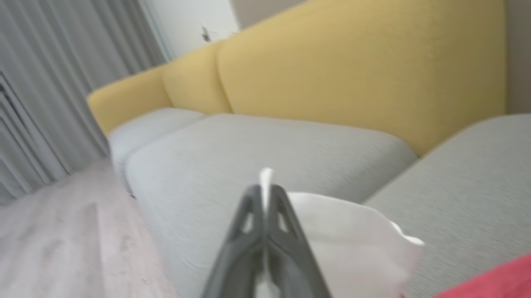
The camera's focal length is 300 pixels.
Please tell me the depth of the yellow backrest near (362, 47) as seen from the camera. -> 72cm
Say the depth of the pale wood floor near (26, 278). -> 130cm
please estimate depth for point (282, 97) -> 110cm
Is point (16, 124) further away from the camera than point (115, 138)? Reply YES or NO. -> YES
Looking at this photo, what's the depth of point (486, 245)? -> 28cm
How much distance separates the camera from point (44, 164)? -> 292cm
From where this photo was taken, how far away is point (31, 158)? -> 285cm
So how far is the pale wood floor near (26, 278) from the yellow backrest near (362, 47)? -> 169cm
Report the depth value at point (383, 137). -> 67cm
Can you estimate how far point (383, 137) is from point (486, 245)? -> 42cm
